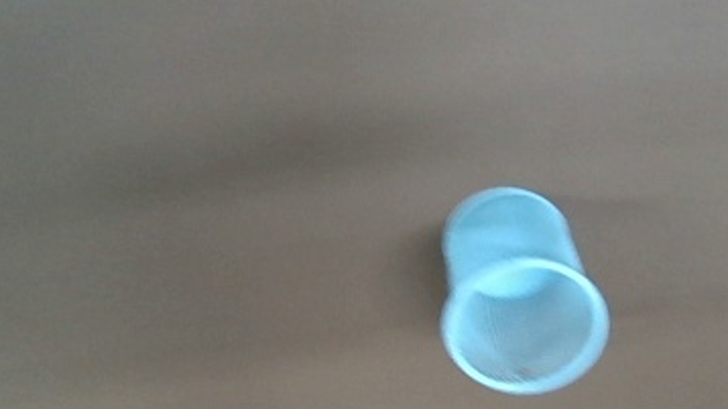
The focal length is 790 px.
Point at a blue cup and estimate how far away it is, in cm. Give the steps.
Position in the image: (523, 320)
Edge pixels: (525, 190), (525, 393)
Size in pixels = 393 − 190 = 203 px
Physical size ≈ 12.9 cm
Distance = focal length × physical size ÷ size in pixels = 790 × 12.9 ÷ 203 = 50.2 cm
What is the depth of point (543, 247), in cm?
46.0
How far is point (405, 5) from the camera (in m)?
0.46
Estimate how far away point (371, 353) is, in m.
0.56
